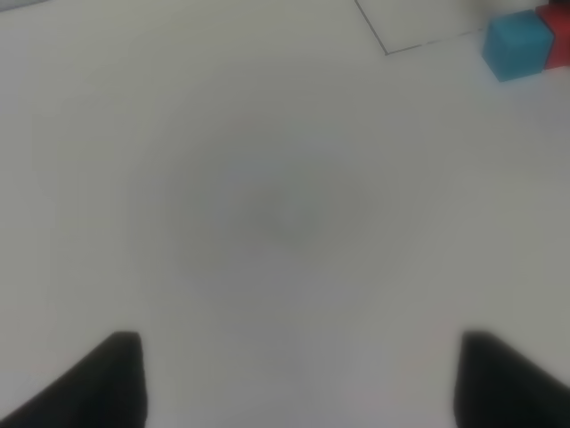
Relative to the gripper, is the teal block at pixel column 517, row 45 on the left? No
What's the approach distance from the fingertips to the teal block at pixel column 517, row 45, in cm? 33.8cm or so.
